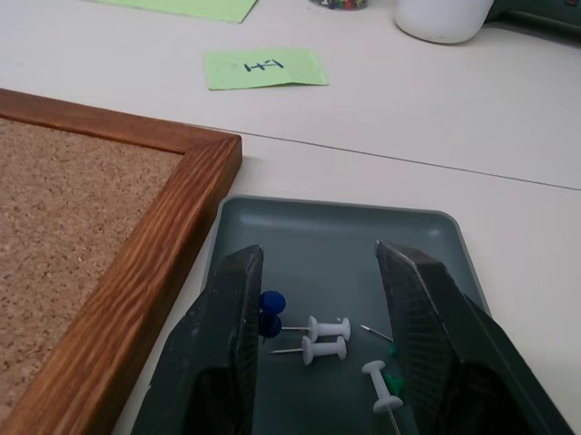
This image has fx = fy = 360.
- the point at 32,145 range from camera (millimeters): 147
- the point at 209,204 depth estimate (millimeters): 135
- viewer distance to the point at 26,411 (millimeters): 82
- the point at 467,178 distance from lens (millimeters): 180
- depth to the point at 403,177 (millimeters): 177
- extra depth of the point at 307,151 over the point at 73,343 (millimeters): 89
